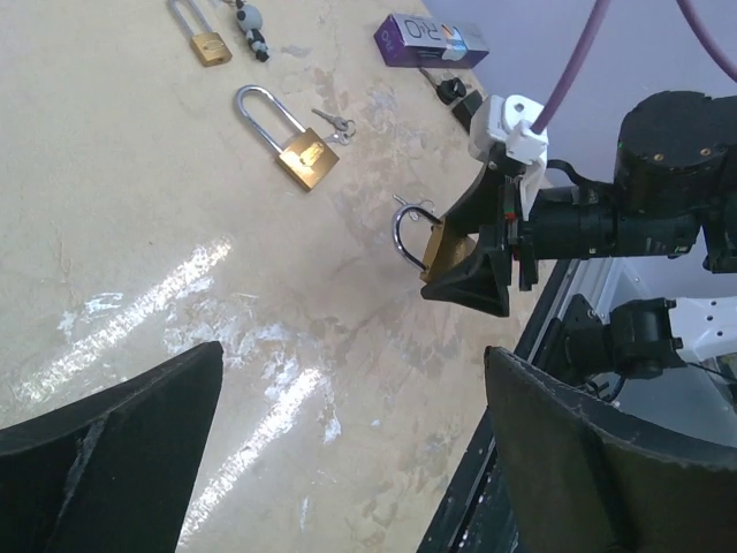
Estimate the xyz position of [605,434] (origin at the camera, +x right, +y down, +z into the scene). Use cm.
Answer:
(3.9, 2.6, 7.5)

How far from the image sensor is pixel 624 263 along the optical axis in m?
0.807

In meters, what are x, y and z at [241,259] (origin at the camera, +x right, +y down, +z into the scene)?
(-0.118, -0.018, 0.393)

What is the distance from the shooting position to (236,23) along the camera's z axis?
1.507 ft

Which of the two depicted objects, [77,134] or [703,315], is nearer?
[77,134]

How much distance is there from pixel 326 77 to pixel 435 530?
49.6 centimetres

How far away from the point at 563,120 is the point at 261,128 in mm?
515

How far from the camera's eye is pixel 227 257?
0.387 metres

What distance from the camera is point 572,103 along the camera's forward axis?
0.698m

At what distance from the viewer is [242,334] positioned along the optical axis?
1.233 ft

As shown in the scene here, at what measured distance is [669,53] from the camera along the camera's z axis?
0.597 metres

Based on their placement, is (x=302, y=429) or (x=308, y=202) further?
(x=308, y=202)

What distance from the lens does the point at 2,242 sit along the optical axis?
0.978ft

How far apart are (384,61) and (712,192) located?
0.430 meters

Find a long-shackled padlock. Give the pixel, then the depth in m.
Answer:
(303, 150), 0.448 m

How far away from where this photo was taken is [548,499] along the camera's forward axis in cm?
9.3

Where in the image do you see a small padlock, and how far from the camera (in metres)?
(207,44), 0.422 metres

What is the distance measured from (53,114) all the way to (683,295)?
93.7 centimetres
